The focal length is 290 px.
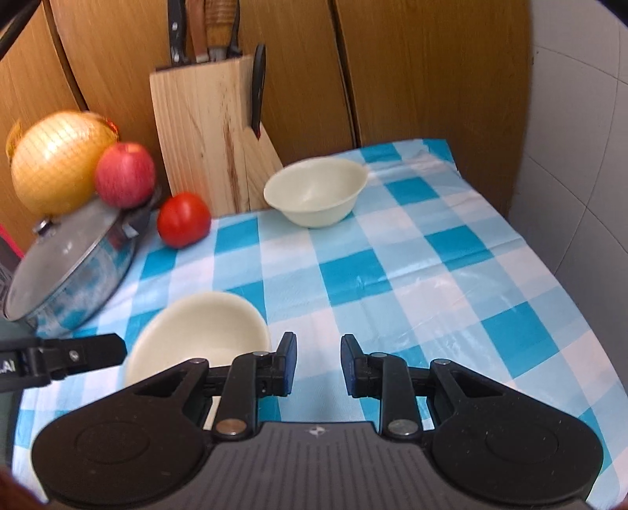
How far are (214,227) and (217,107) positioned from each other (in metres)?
0.16

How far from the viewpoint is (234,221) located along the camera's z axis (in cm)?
36.9

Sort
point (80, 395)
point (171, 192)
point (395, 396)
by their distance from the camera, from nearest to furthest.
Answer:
point (395, 396) → point (80, 395) → point (171, 192)

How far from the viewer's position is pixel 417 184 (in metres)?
0.35

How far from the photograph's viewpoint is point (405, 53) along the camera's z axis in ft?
1.06

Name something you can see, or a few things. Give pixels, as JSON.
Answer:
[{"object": "tiled wall", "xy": [581, 157]}]

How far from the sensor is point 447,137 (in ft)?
1.43

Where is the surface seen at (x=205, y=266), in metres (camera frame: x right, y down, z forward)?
(-0.126, -0.007, 0.316)

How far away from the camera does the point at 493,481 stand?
35 millimetres

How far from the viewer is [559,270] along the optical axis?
461mm

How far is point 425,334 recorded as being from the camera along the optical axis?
212 millimetres

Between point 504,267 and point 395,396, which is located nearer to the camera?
point 395,396

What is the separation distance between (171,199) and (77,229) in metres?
0.13

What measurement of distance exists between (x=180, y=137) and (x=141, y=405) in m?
0.33

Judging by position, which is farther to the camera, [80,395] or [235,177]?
[235,177]

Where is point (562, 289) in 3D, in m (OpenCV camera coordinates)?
(0.233, 0.015, 0.205)

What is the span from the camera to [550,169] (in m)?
0.41

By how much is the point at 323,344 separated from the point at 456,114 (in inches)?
17.28
